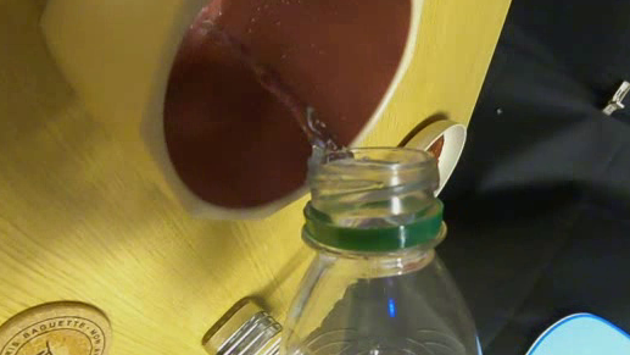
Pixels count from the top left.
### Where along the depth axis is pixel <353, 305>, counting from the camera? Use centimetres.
The range from the camera to pixel <353, 305> is 8.9 centimetres.

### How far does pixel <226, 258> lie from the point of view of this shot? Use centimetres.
Pixel <226, 258> has a depth from the camera of 31.4 centimetres.

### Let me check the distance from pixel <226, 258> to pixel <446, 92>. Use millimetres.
A straight line from pixel <226, 258> to pixel <446, 92> would be 355 millimetres long.

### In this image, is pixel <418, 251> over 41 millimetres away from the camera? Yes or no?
Yes

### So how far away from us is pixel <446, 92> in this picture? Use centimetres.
From the lens, pixel <446, 92> is about 48.4 centimetres away.

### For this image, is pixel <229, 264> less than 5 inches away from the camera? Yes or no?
No

